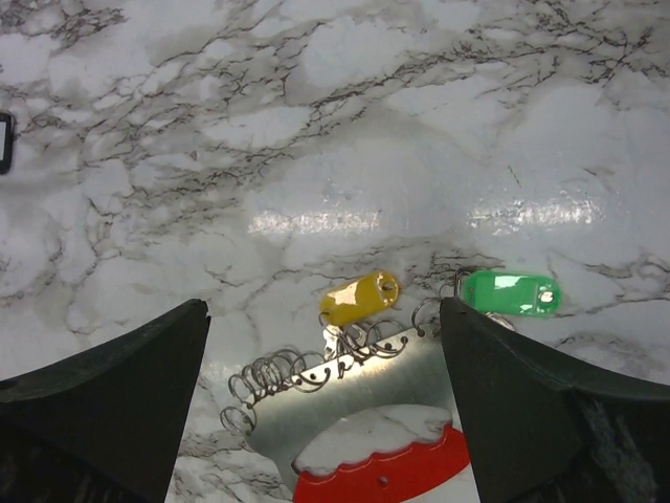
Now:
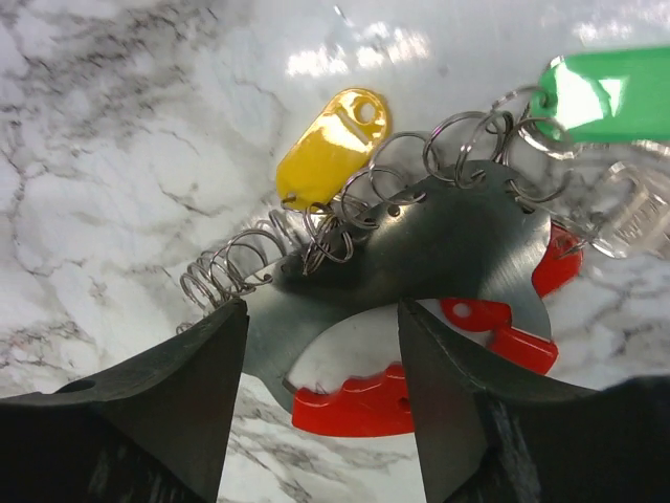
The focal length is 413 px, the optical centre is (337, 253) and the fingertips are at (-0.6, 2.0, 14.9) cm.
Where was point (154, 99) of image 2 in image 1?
[214, 214]
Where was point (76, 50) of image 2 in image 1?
[170, 185]
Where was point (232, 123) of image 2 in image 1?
[262, 231]
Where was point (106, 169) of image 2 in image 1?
[167, 255]
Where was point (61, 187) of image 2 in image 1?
[127, 265]
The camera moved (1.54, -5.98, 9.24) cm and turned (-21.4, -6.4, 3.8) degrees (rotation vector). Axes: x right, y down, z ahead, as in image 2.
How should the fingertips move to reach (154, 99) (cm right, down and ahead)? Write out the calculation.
Match in image 1: (214, 214)
Lens distortion: small
With the camera's turn undone = (214, 214) rotated by (21.4, 6.4, -3.8) degrees = (245, 56)
Disparity in x = 245 - 154 = 91 px
Pixels from centre = 245 - 337 = -92 px
Depth = (focal length * move right - pixels from centre * move ahead) / disparity = (413 * 1.54 - (-92) * 9.24) / 91 = (636.02 - (-850.08)) / 91 = 1486.1 / 91 = 16.3 cm
Right of the camera ≈ -7.4 cm
Down from the camera ≈ -6.2 cm
Offset = (right, down, depth) - fingertips = (-7.4, -6.2, 16.3) - (-0.6, 2.0, 14.9) = (-6.8, -8.2, 1.4) cm
Between the fingers? no
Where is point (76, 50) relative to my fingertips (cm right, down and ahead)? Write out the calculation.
Match in image 1: (170, 185)
Lens distortion: small
With the camera's turn undone = (170, 185) rotated by (21.4, 6.4, -3.8) degrees = (193, 26)
Disparity in x = 193 - 76 = 117 px
Pixels from centre = 193 - 337 = -144 px
Depth = (focal length * move right - pixels from centre * move ahead) / disparity = (413 * 1.54 - (-144) * 9.24) / 117 = (636.02 - (-1330.56)) / 117 = 1966.58 / 117 = 16.8 cm
Right of the camera ≈ -10.8 cm
Down from the camera ≈ -8.4 cm
Offset = (right, down, depth) - fingertips = (-10.8, -8.4, 16.8) - (-0.6, 2.0, 14.9) = (-10.2, -10.4, 1.9) cm
Between the fingers? no
